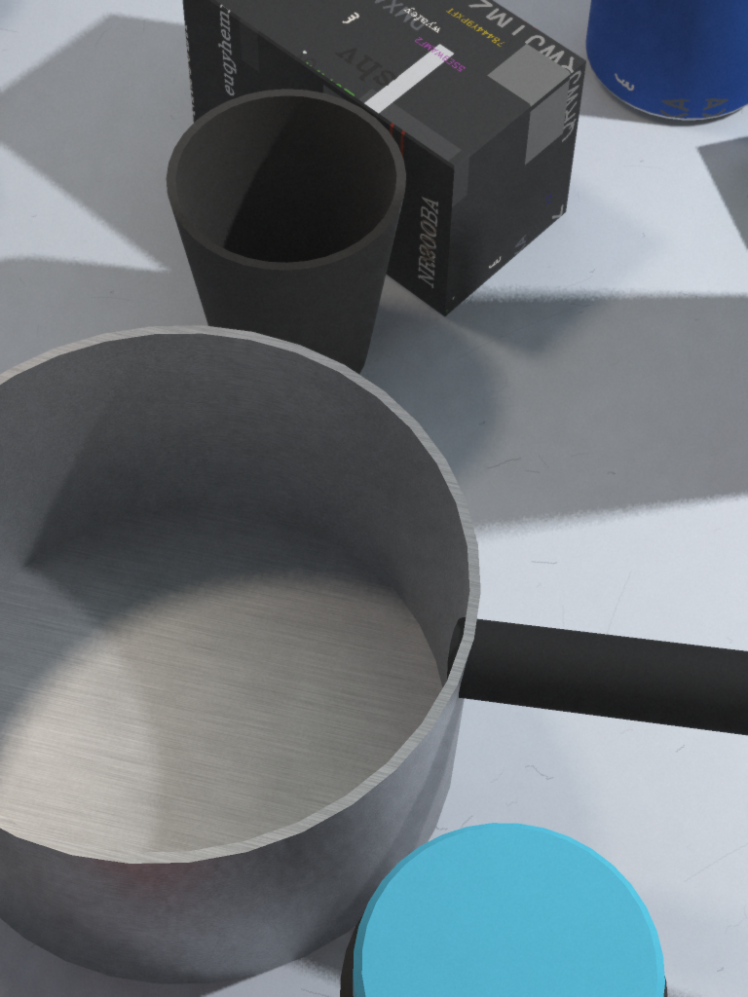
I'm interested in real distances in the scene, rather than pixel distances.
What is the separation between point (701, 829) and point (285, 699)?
134 millimetres

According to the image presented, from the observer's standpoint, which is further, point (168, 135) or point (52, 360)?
point (168, 135)

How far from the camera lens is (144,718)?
25.11 inches

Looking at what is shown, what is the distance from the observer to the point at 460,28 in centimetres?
69.7

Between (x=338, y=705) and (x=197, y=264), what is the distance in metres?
0.146

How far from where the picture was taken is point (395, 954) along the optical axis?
46.7 centimetres

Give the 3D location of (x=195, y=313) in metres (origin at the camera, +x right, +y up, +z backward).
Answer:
(-0.063, 0.065, -0.729)

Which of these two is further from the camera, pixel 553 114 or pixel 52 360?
pixel 553 114

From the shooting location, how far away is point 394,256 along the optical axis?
2.382 feet

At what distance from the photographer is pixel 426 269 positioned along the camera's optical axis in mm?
716

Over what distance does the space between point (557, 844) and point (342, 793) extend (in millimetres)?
152

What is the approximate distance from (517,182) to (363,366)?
83mm

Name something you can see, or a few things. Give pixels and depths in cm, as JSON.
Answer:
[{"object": "cup", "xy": [288, 209], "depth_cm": 70.3}]

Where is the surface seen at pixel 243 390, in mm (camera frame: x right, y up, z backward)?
(-40, 33, -625)

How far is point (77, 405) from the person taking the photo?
62.2 centimetres

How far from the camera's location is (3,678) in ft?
2.116

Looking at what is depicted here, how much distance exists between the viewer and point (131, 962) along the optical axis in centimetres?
58.2

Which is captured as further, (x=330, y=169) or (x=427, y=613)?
(x=330, y=169)
